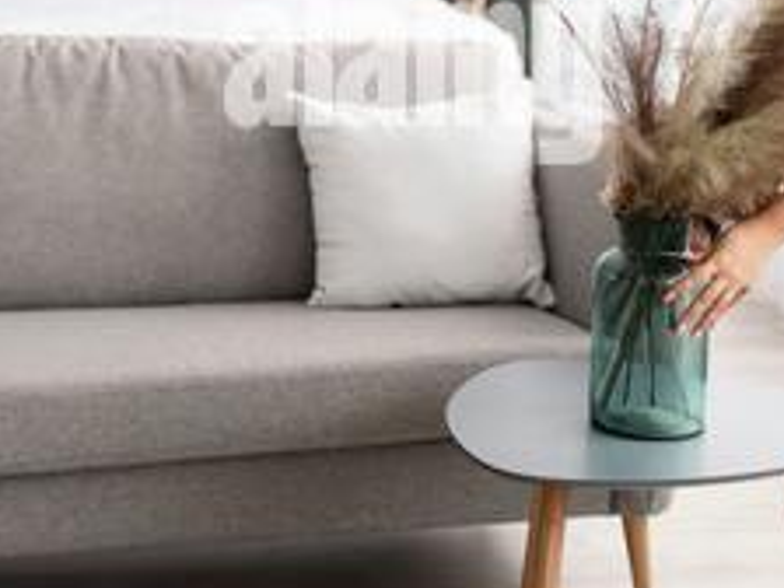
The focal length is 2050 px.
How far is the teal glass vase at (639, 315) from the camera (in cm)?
222.1
